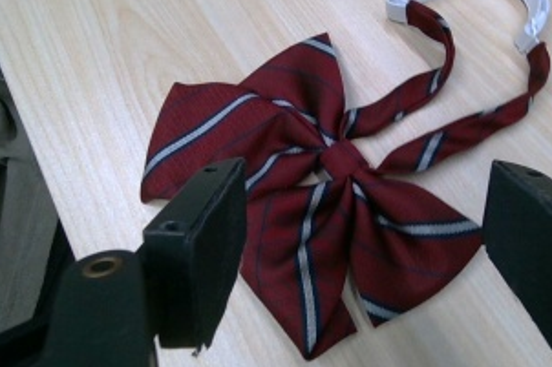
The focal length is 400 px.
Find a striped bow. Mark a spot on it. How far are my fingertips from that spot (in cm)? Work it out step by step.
Where the fingertips would meet: at (357, 185), depth ≈ 11.2 cm
Striped bow: at (360, 223), depth ≈ 16.4 cm
Forward = object depth − fingertip depth = 16.4 − 11.2 = 5.2 cm
Right of the fingertips ≈ 0.6 cm
Down from the fingertips ≈ 2.0 cm
Straight-line distance = √(forward² + right² + down²) = √(5.2² + 0.6² + 2.0²) = 5.6 cm
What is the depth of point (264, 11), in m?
0.21
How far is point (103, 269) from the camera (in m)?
0.07
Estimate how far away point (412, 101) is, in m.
0.19
